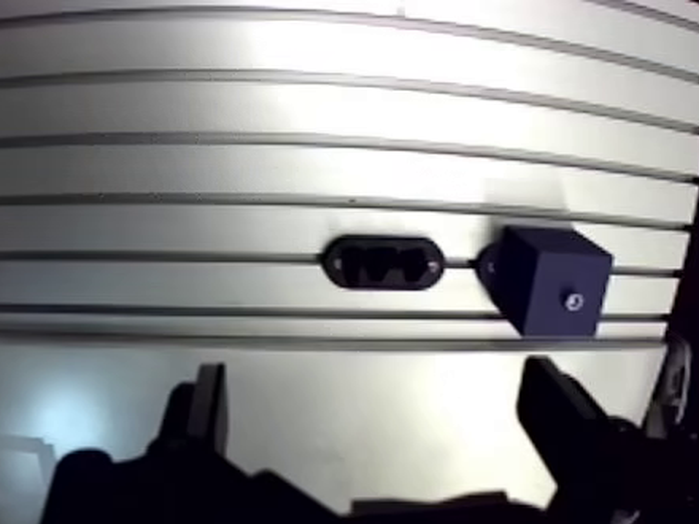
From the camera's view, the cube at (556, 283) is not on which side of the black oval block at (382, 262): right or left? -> Left
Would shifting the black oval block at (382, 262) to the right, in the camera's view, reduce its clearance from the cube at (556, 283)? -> Yes
